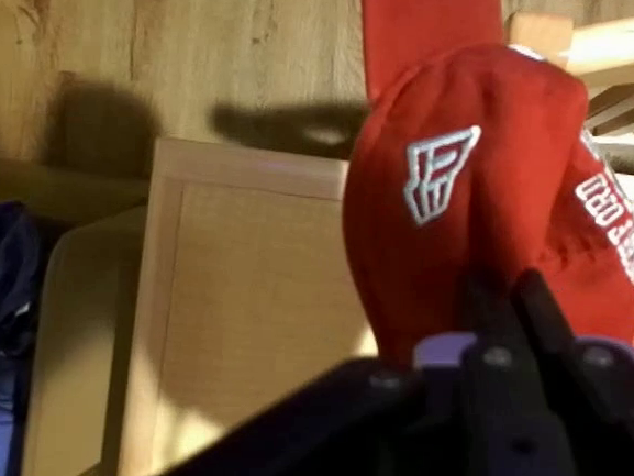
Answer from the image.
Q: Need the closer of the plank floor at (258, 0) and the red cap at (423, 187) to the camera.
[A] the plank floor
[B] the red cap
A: [B] the red cap
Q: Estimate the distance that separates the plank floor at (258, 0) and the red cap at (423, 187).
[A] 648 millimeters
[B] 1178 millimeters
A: [B] 1178 millimeters
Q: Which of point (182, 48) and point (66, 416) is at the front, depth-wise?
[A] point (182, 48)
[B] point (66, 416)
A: [B] point (66, 416)
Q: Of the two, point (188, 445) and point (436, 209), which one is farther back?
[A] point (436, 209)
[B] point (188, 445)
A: [B] point (188, 445)
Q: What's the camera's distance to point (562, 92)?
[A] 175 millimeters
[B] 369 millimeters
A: [A] 175 millimeters
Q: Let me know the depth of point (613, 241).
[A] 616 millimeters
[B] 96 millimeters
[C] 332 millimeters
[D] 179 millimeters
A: [D] 179 millimeters
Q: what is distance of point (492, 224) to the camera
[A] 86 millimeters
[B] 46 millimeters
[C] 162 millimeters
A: [C] 162 millimeters
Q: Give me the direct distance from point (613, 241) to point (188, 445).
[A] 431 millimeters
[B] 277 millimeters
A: [A] 431 millimeters
